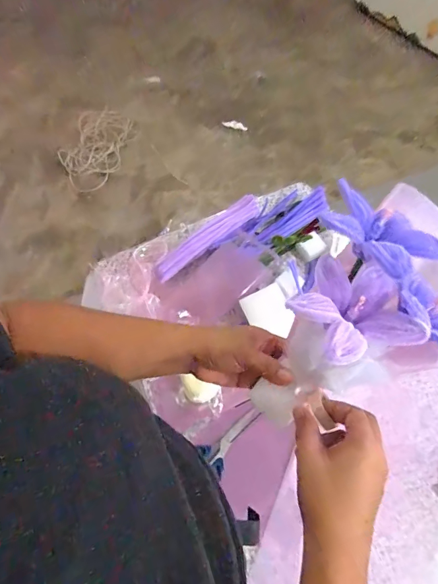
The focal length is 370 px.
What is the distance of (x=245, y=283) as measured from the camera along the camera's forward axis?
84.6cm

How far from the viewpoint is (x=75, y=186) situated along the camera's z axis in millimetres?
2035

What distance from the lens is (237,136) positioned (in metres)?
2.262

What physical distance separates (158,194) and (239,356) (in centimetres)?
161.0

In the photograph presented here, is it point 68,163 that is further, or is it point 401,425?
point 68,163

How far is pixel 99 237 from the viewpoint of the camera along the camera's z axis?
1.825m

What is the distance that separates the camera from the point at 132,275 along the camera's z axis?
0.829 meters

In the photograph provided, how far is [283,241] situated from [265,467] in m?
0.448

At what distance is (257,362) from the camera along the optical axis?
15.86 inches

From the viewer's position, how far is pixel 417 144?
2347 mm

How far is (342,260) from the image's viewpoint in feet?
1.344

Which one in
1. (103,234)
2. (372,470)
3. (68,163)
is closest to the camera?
(372,470)

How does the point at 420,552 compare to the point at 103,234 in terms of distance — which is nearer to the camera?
the point at 420,552

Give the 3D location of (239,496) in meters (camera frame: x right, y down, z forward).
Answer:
(0.032, 0.335, 0.647)

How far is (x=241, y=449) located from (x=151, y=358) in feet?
1.107

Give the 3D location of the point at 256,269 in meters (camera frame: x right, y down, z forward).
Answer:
(0.085, -0.054, 0.848)

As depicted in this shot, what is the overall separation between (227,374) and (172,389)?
0.308 meters

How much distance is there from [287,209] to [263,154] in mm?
1530

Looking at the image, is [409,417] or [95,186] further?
[95,186]

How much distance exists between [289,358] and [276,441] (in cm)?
32.4

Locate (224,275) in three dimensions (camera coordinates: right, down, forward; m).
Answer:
(0.012, -0.039, 0.843)

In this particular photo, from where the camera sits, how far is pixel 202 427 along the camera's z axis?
2.269 feet

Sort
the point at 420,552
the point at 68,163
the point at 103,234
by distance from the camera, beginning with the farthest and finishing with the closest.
the point at 68,163
the point at 103,234
the point at 420,552
